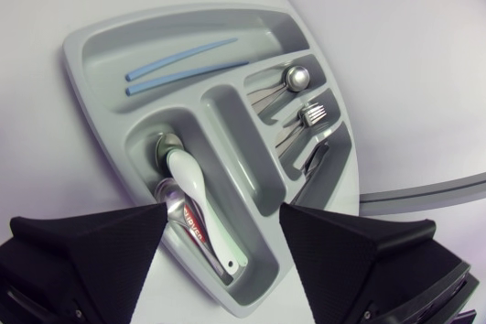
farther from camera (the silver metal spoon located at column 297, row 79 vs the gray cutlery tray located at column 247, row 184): the silver metal spoon
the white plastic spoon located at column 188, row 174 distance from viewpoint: 16.2 cm
